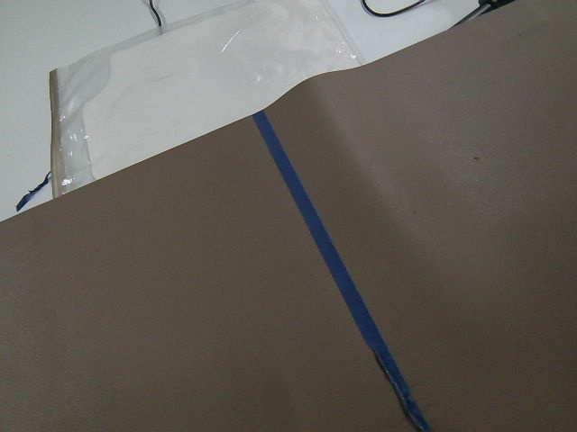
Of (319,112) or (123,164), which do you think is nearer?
(319,112)

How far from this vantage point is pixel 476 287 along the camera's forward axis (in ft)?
0.826

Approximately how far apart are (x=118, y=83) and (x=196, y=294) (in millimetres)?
365

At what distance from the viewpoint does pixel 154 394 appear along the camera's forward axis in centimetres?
25.6

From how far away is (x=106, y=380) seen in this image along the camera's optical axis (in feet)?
0.871

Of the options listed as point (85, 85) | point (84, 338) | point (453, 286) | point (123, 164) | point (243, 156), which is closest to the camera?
point (453, 286)

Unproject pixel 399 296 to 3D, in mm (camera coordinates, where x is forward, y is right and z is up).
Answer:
(257, 68, -48)

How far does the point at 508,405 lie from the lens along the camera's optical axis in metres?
0.222

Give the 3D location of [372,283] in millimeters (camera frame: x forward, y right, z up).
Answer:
(263, 53, -41)

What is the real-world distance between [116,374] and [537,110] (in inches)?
13.35

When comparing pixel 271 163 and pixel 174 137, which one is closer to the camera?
pixel 271 163

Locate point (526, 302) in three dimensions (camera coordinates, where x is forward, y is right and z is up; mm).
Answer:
(243, 138, -49)

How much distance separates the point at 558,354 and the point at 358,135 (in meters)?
0.187

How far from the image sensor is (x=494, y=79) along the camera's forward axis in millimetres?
316

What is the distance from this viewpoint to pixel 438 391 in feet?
0.758

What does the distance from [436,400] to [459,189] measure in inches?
5.29

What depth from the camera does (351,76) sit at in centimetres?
33.8

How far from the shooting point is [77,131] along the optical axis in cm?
50.1

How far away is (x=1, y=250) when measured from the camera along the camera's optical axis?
1.057 feet

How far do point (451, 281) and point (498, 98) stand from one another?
14.8 cm

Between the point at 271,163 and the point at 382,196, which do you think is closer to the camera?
the point at 382,196

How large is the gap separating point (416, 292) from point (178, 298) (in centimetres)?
15.4

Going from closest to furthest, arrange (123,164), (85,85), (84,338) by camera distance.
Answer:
(84,338), (123,164), (85,85)
